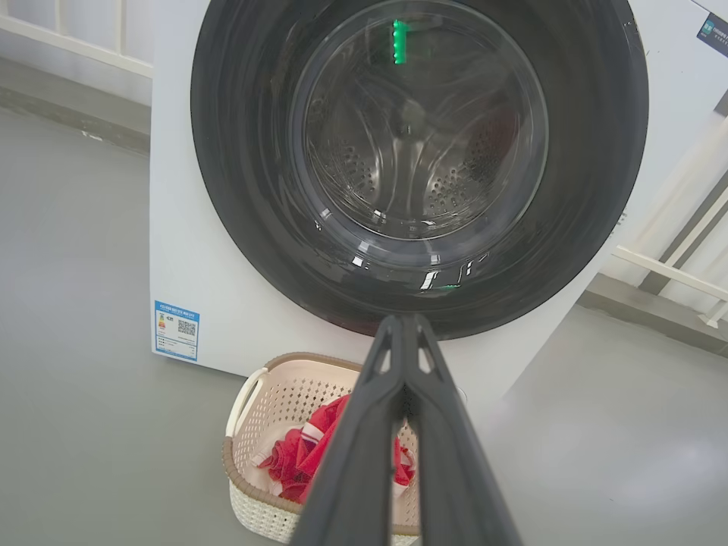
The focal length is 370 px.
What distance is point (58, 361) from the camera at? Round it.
60 cm
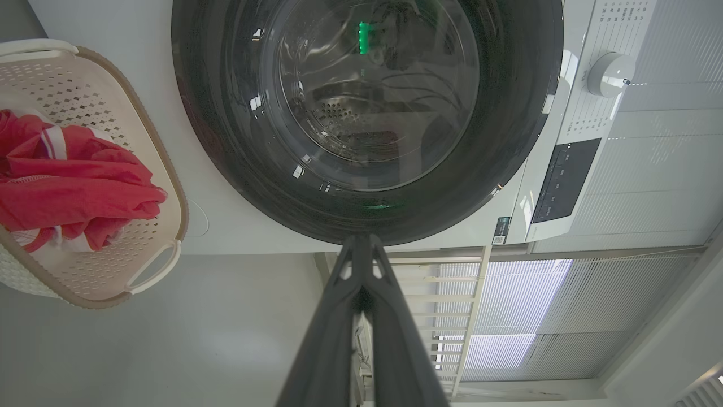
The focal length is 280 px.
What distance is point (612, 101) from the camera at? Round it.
37 cm
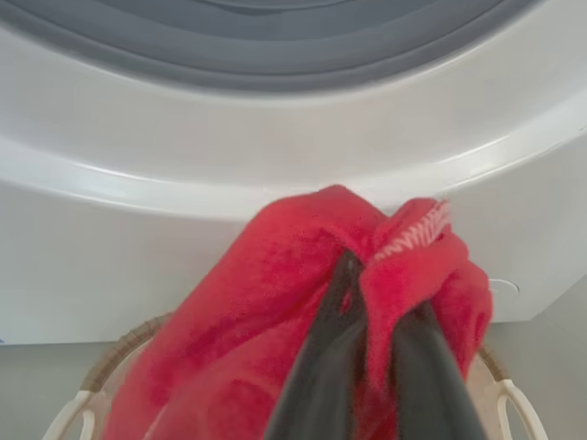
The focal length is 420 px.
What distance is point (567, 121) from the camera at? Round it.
20 cm
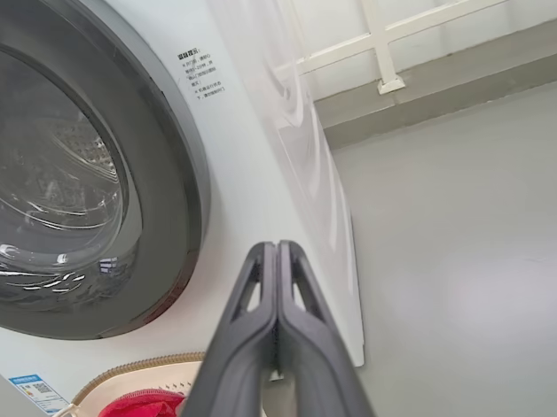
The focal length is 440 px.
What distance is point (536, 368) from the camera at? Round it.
54 cm
